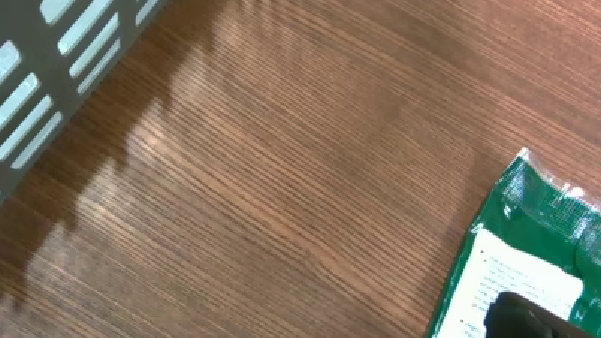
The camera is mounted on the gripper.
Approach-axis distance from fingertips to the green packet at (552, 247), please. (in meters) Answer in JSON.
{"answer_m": 0.118}

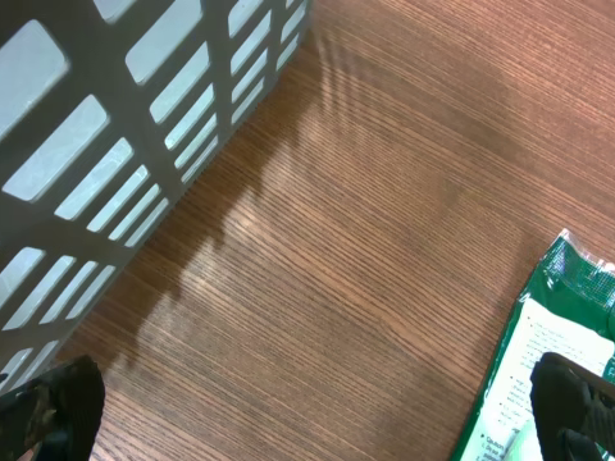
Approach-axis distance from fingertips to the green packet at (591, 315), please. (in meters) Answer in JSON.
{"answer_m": 0.118}

